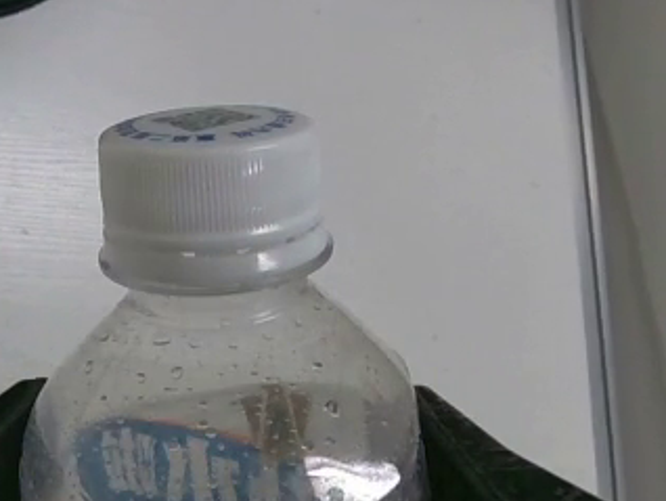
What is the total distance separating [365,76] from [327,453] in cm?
48.5

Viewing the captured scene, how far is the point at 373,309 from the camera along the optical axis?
548 mm

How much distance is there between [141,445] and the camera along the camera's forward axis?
0.110 m

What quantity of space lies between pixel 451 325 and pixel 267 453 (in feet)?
1.618

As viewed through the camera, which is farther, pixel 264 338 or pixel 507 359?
pixel 507 359

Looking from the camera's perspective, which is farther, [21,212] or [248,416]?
[21,212]

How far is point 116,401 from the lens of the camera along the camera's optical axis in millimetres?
115

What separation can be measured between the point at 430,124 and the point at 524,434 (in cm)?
24.3

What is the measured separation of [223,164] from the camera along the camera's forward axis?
116mm

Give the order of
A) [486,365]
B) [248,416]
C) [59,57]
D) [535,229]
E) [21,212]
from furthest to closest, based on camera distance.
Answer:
[535,229] → [486,365] → [59,57] → [21,212] → [248,416]

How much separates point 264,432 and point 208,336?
0.018 metres

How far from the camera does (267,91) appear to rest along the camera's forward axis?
0.519m

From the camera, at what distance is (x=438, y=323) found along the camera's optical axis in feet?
1.921

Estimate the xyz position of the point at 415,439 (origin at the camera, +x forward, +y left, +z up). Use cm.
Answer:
(12.5, -1.2, -2.9)

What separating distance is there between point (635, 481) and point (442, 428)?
0.676m

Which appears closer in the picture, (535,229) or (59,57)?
(59,57)

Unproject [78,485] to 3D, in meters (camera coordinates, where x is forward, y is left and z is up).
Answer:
(0.109, 0.035, -0.032)

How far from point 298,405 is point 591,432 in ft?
2.029

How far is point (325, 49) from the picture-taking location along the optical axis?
1.826 feet

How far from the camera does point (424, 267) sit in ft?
1.919

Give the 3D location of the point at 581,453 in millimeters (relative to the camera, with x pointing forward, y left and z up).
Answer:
(670, -199, -165)

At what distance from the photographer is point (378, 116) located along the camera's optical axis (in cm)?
57.8

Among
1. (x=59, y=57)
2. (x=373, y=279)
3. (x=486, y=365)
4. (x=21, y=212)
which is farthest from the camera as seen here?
(x=486, y=365)
